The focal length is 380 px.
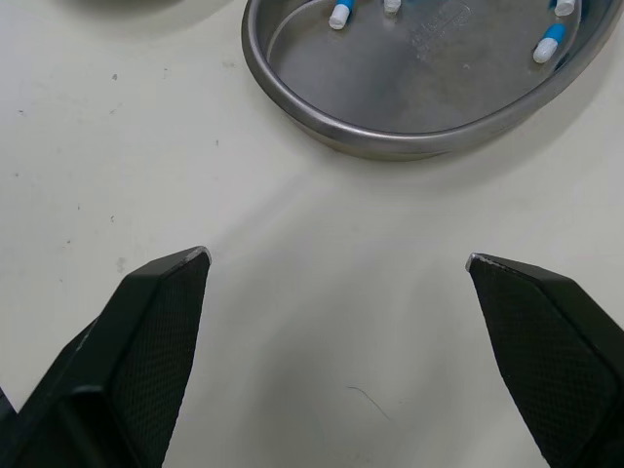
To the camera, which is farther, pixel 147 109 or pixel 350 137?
pixel 147 109

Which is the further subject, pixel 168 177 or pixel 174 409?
pixel 168 177

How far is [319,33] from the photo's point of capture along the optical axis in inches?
6.70

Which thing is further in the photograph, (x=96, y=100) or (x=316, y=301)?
(x=96, y=100)

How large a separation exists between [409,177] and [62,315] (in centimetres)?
14.0

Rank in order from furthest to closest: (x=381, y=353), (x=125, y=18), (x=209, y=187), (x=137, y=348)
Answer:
1. (x=125, y=18)
2. (x=209, y=187)
3. (x=381, y=353)
4. (x=137, y=348)

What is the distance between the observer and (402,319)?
13.2 cm

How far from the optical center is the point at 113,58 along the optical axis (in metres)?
0.17

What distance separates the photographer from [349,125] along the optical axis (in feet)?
0.44

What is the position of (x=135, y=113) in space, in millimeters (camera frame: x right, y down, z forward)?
(-76, -53, 163)

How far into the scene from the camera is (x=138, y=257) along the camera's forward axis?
0.14 meters

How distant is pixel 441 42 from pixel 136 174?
0.483 feet

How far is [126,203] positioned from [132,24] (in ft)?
0.30

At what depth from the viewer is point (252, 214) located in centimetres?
14.7

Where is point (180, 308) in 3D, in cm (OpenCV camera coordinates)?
(-2.8, 1.5, 8.0)

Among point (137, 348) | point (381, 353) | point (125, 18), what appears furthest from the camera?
point (125, 18)

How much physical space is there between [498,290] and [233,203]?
0.10 m

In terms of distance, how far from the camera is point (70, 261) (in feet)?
0.47

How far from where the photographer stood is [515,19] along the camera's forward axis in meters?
0.18

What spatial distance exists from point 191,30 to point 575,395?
0.20m

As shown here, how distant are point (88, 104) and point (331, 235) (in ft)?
0.40

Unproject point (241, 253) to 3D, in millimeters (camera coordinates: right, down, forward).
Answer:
(-26, 6, 142)

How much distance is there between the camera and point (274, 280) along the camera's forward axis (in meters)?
0.14
